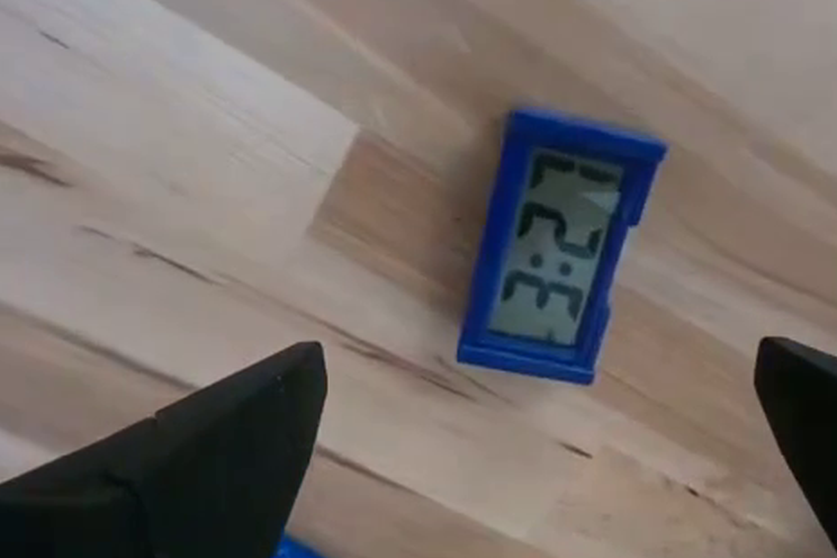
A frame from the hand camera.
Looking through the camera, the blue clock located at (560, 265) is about 5.8 in away.
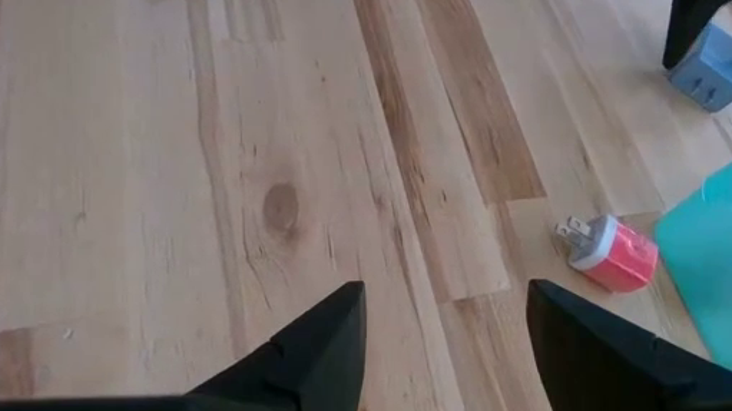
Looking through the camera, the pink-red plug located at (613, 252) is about 9.4 in away.
